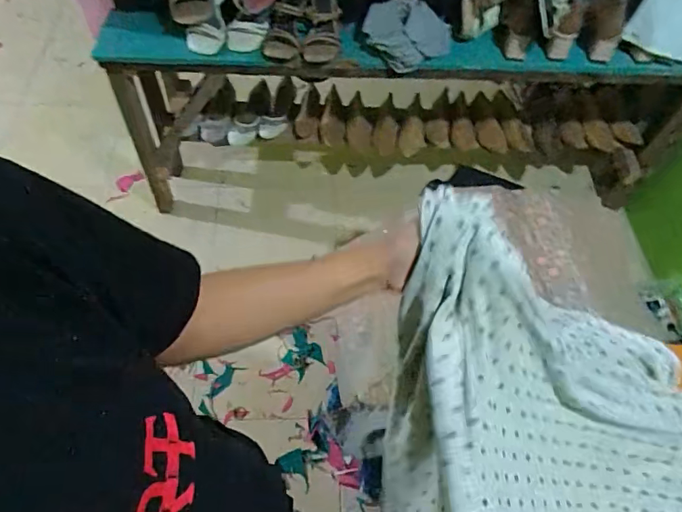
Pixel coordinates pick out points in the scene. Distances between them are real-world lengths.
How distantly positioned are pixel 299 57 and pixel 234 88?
50.3 cm

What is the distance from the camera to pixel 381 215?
71.43 inches

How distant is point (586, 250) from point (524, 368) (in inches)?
52.17

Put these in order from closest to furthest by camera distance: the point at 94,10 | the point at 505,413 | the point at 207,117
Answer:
the point at 505,413
the point at 94,10
the point at 207,117

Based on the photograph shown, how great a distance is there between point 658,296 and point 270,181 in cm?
129.6

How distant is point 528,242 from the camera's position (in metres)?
0.878

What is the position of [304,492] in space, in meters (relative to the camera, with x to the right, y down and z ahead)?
(-0.095, 0.609, 1.219)

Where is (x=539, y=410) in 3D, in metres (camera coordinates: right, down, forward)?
(0.221, 0.172, 0.528)

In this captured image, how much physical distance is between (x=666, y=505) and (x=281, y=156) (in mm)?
1454

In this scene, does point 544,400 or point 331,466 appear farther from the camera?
point 331,466

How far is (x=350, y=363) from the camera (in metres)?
1.339

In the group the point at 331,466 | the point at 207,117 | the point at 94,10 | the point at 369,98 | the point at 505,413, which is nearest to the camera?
the point at 505,413

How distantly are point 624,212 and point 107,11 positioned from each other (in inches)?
61.90

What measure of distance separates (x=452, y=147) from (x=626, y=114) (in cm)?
54.9

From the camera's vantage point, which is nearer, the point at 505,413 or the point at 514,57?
the point at 505,413

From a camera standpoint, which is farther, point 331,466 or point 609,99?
point 609,99

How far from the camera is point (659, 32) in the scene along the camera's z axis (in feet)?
3.679

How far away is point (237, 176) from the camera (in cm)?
171.6

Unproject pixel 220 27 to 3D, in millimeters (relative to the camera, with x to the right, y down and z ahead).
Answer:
(-269, -509, 1093)

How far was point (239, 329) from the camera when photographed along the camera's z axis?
44.8 cm

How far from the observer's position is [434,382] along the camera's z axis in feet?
1.443

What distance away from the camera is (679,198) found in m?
1.410

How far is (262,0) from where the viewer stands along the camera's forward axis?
1141 mm
